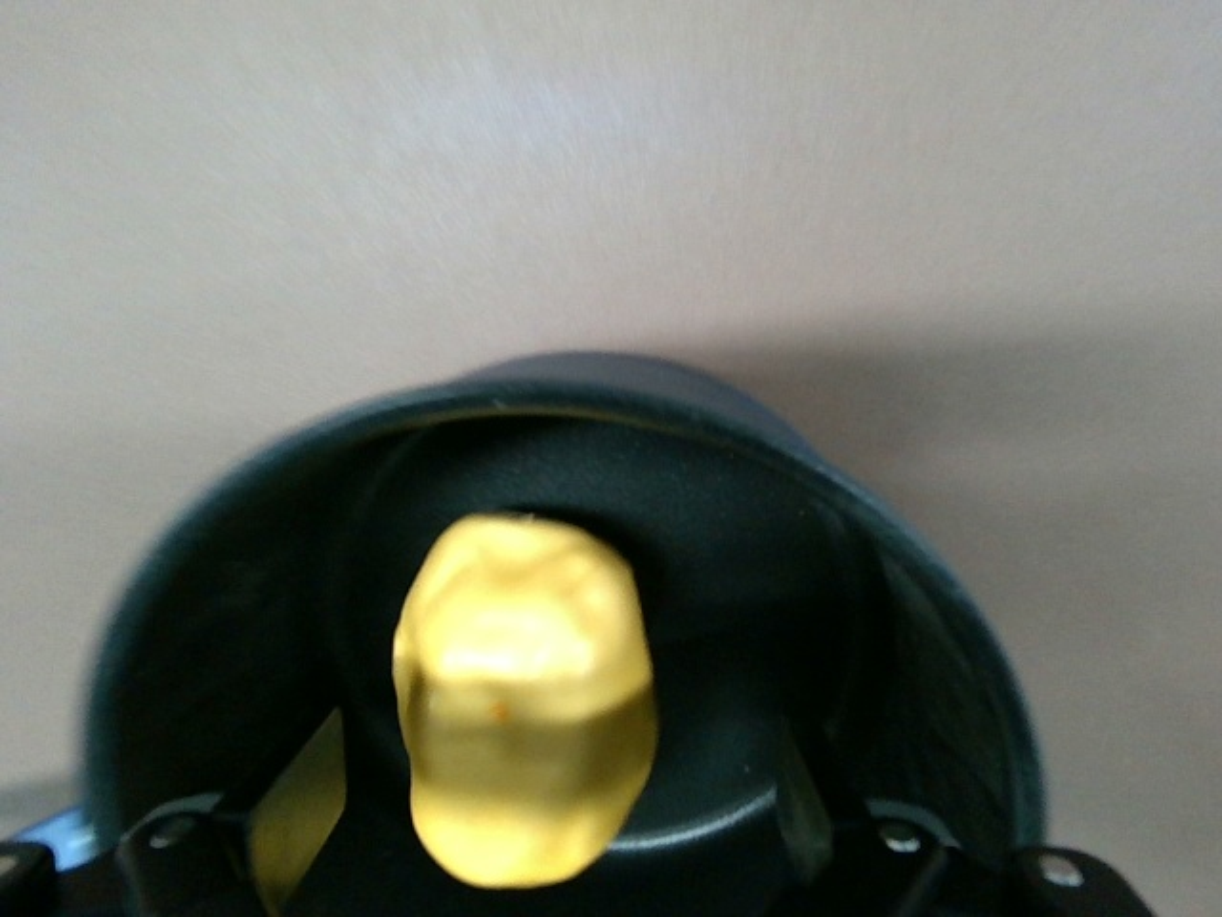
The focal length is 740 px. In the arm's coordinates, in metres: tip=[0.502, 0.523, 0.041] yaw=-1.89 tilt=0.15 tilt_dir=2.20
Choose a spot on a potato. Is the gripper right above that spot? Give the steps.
Potato: pixel (527, 698)
Where the gripper would land: (567, 730)
Gap right in the picture ≈ -0.007 m
Gap up in the picture ≈ 0.014 m
Picture right, in the arm's axes = (cos(yaw), sin(yaw)) = (cos(-1.89), sin(-1.89)) = (-0.314, -0.949)
Picture up, in the arm's axes = (-sin(yaw), cos(yaw)) = (0.949, -0.314)
Move = gap right · picture right + gap up · picture up = -0.007 · (-0.314, -0.949) + 0.014 · (0.949, -0.314) = (0.015, 0.002) m
Target = tip + move = (0.502, 0.523) + (0.015, 0.002) = (0.517, 0.525) m
Length of the move = √(0.015² + 0.002²) = 0.015 m
Lined up (within 0.02 m)? 0.015 < 0.02, so yes
